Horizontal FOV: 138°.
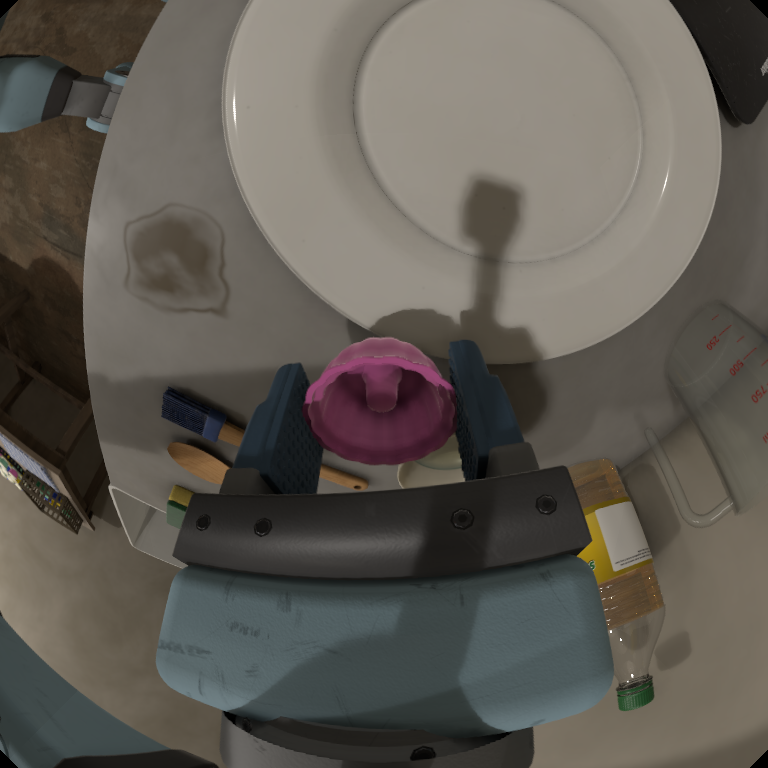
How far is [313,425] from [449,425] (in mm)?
54

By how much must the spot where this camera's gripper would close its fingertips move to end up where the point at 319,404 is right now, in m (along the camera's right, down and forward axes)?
(-0.023, 0.006, -0.012)

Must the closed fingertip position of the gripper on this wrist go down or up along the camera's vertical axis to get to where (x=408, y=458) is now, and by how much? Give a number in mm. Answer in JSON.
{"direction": "down", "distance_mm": 31}

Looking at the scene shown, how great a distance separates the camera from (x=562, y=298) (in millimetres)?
155

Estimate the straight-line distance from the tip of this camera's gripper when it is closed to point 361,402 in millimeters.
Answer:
21

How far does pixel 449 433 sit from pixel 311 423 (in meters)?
0.05

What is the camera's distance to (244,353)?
8.13 inches

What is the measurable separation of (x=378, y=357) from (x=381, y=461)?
5.4 centimetres

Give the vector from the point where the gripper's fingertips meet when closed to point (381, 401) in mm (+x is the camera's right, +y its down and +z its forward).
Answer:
(0, 5, -6)

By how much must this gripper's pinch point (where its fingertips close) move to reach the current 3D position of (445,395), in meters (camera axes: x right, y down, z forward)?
(0.023, 0.003, -0.017)

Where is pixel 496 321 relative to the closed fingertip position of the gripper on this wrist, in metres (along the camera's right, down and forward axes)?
(0.063, -0.036, 0.034)

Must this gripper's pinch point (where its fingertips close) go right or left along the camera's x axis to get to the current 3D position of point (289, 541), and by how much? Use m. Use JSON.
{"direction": "left", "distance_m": 0.019}

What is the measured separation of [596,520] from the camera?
24.2 cm

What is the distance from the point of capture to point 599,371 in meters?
0.21

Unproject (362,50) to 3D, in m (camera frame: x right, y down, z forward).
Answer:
(-0.009, -0.147, 0.085)

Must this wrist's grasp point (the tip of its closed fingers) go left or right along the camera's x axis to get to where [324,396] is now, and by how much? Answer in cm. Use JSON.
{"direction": "left", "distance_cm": 2.3}

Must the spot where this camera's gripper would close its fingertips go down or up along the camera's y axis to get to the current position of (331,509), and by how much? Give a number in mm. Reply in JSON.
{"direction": "down", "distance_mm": 26}

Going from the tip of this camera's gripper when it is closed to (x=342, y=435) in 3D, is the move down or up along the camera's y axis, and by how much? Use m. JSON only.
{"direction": "down", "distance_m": 0.020}

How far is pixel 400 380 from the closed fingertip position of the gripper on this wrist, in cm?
1.3

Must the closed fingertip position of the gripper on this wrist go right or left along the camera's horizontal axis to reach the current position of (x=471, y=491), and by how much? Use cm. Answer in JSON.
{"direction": "right", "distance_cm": 1.9}
